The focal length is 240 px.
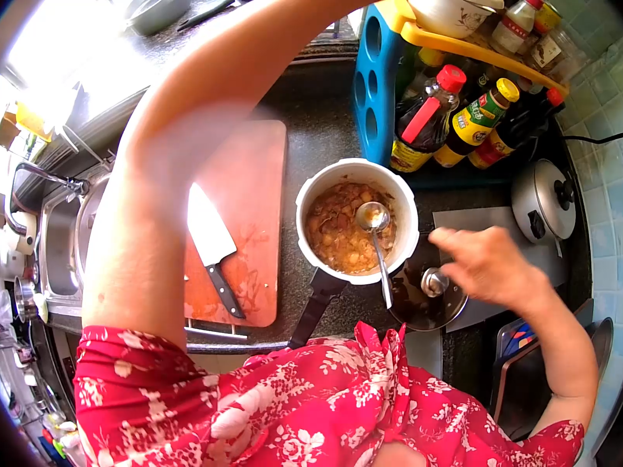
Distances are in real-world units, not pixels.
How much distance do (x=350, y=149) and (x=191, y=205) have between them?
0.34 metres

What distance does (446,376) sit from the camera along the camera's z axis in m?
0.40

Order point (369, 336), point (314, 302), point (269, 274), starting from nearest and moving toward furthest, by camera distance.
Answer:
1. point (369, 336)
2. point (314, 302)
3. point (269, 274)

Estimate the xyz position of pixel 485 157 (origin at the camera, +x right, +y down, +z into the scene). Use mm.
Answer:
(361, -162, 385)

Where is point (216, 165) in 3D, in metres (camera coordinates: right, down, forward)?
(-0.189, -0.134, 0.432)

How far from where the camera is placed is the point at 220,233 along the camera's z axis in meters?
0.41

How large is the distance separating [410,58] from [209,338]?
0.63 m

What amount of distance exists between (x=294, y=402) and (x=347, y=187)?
0.35 meters

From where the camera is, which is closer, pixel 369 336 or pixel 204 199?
pixel 369 336

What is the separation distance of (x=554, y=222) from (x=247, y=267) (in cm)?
67.7

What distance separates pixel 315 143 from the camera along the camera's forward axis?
46.9cm

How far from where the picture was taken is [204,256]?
397 mm

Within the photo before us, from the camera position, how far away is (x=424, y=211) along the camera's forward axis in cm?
44.2

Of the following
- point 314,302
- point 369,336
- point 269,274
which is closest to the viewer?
point 369,336

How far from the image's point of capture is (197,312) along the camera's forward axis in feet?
1.31

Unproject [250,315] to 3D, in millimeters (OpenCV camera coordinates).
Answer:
(-109, 144, 398)

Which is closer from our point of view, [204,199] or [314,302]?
[314,302]

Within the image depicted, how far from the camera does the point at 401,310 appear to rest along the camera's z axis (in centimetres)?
46.0

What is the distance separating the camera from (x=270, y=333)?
41.8 cm

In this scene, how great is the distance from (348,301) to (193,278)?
29.4 centimetres

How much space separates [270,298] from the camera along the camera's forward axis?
0.40 metres

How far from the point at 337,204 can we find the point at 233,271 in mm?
220
